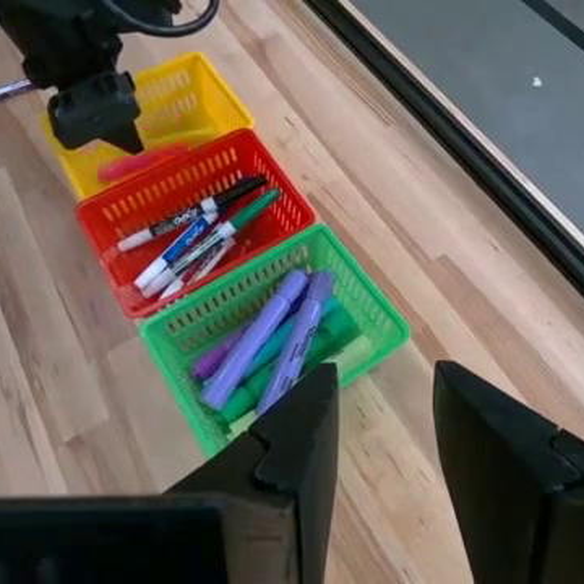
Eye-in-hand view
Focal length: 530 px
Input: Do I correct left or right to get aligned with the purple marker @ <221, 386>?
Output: left
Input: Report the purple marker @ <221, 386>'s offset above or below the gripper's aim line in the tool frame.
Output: down 12.9 centimeters
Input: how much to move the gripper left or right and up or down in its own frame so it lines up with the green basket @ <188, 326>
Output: left 12.0 centimeters and down 10.1 centimeters
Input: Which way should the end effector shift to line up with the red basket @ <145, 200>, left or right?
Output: left
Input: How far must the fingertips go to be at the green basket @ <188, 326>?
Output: ~29.4 centimeters
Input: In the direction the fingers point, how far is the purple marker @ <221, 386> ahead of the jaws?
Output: ~21.3 centimeters
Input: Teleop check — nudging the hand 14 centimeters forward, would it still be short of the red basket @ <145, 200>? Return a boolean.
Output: true
